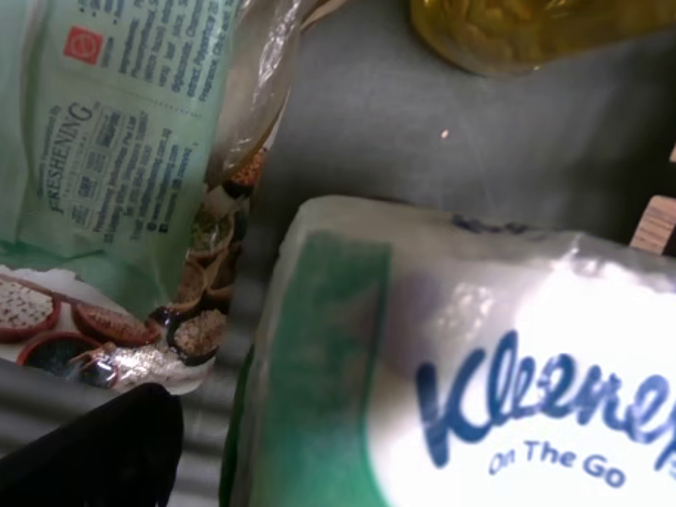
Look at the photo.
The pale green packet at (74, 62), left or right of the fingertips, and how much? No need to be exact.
Roughly 5 centimetres left for the pale green packet at (74, 62).

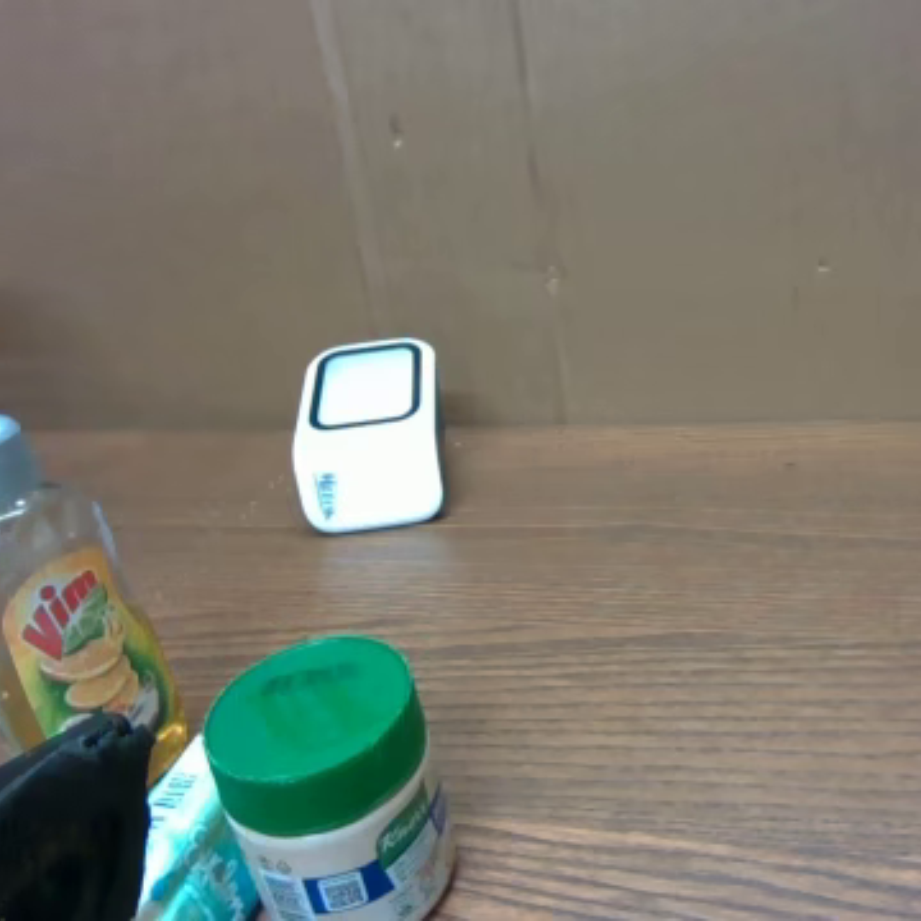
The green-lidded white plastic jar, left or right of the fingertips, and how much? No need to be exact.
Roughly 8 centimetres left for the green-lidded white plastic jar.

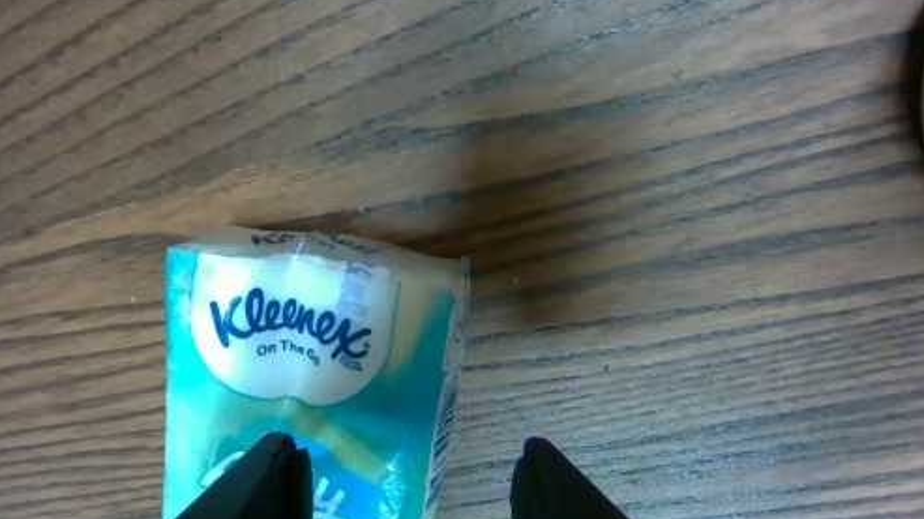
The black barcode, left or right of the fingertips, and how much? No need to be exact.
Roughly 1 centimetre right for the black barcode.

